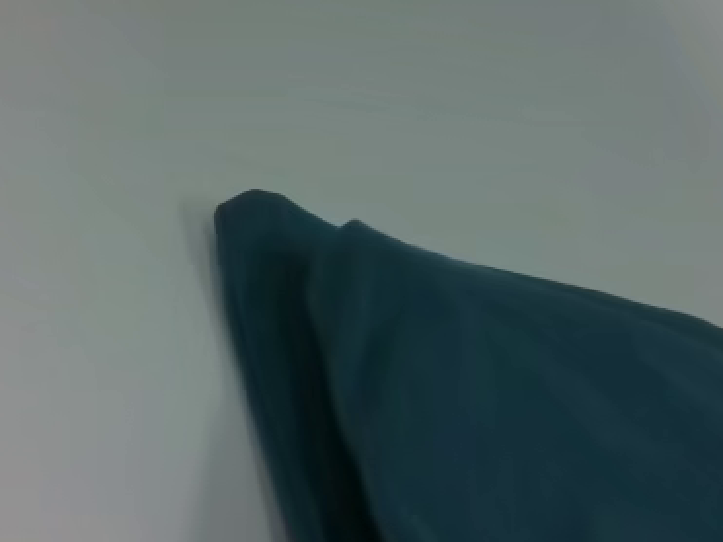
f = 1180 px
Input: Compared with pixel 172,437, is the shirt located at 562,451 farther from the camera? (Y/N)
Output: Y
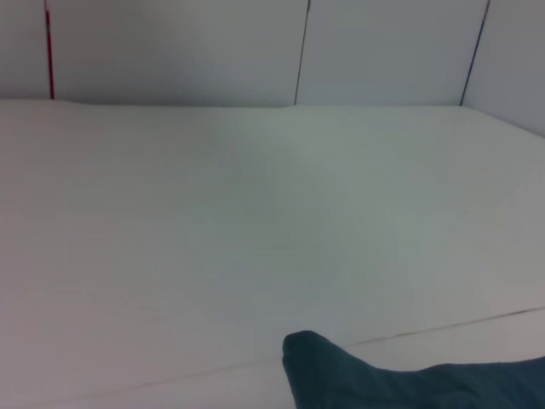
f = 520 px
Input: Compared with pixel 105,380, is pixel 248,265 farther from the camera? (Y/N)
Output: Y
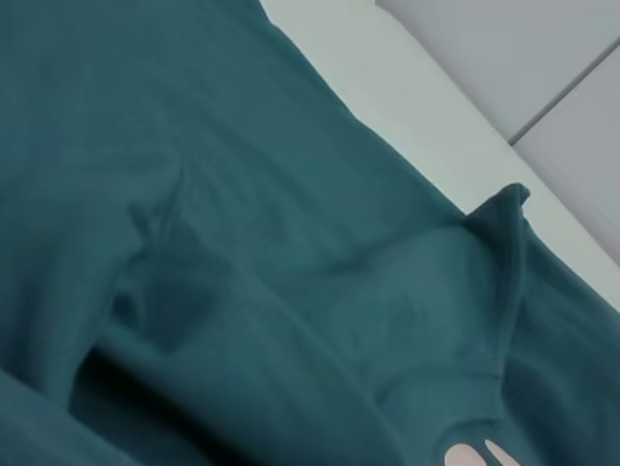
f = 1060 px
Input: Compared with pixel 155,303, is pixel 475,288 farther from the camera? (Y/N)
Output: Y
